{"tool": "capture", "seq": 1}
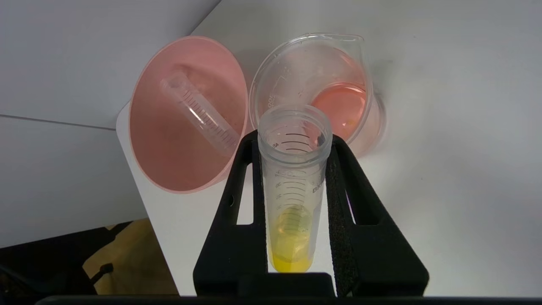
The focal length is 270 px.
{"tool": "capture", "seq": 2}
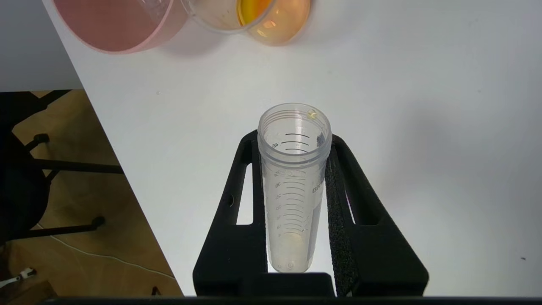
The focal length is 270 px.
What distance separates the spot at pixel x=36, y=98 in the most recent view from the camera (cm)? Depth: 100.0 centimeters.
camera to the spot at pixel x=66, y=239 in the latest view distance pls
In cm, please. That's 169.8 centimeters.
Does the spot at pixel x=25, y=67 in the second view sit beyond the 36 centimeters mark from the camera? Yes
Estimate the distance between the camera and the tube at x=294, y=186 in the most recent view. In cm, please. The tube at x=294, y=186 in the most recent view sits about 11.7 centimeters away.
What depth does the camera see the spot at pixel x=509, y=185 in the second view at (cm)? Maybe 24.8 centimeters.
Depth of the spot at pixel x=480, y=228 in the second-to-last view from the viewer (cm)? 21.4 centimeters or so.
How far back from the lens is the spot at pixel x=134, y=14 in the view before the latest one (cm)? Approximately 29.8 centimeters.
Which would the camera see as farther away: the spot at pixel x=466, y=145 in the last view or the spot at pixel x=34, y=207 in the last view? The spot at pixel x=34, y=207 in the last view lies farther out.
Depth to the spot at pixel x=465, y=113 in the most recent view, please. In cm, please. 24.6 centimeters or so.
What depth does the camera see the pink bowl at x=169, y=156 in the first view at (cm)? Depth: 30.6 centimeters.
